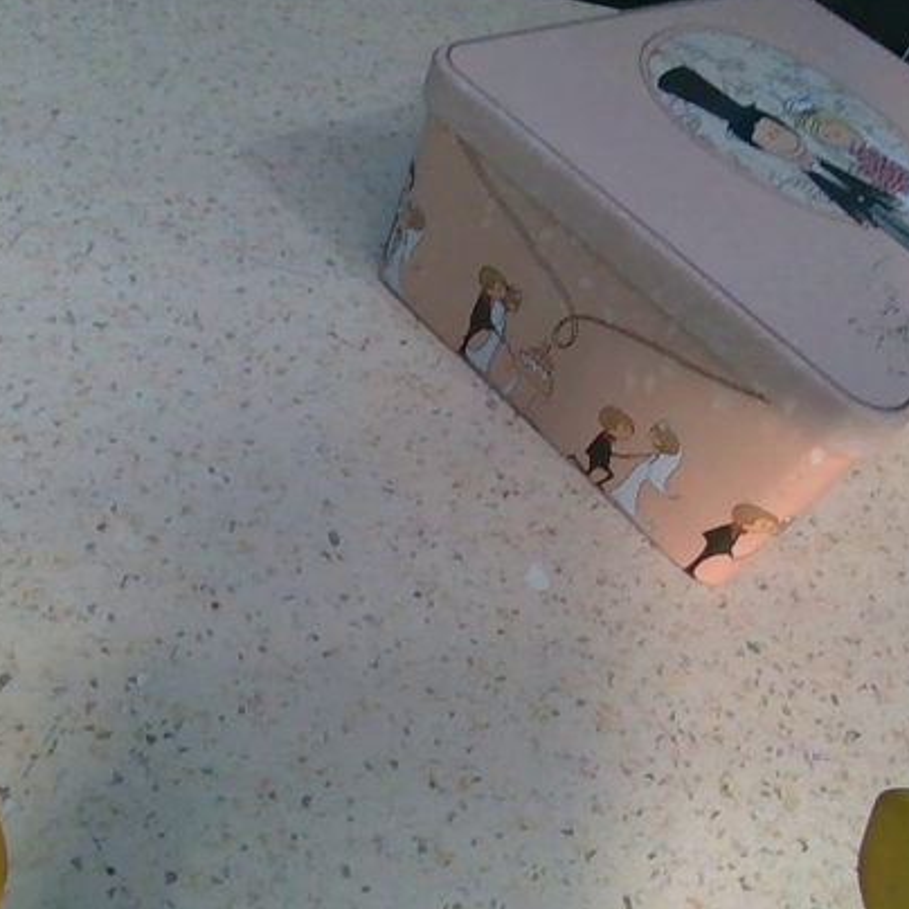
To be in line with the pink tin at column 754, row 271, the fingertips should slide 9.0 centimeters to the right.
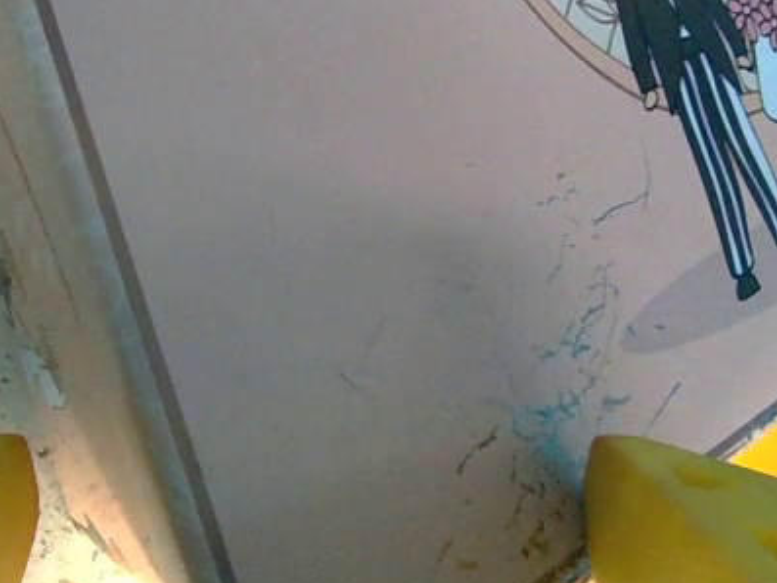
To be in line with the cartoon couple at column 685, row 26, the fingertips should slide 6.3 centimeters to the right.
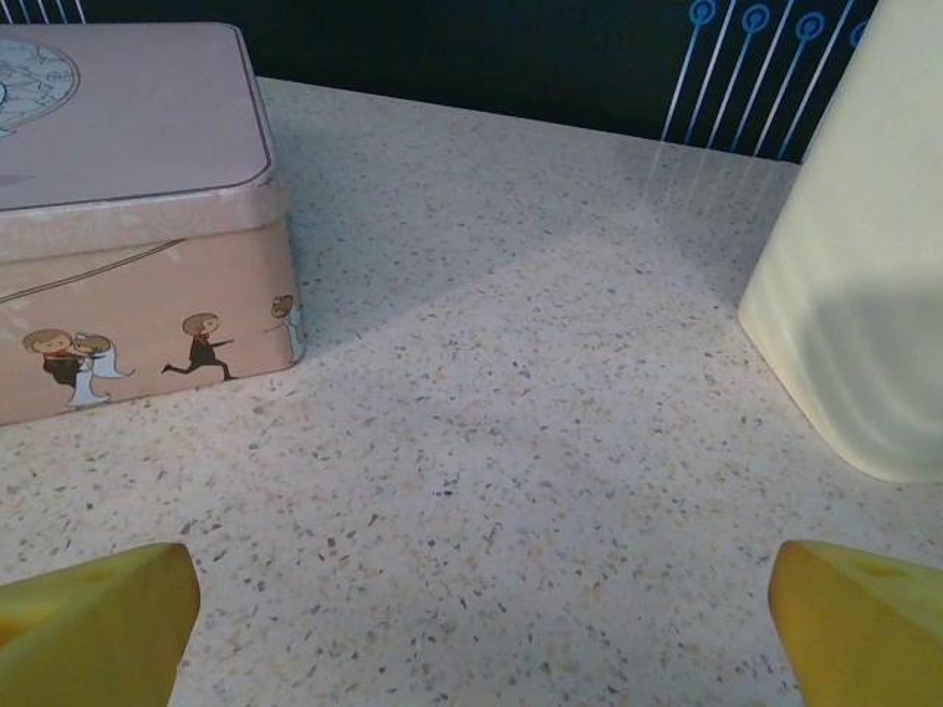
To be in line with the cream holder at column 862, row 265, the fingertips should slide 14.3 centimeters to the right.
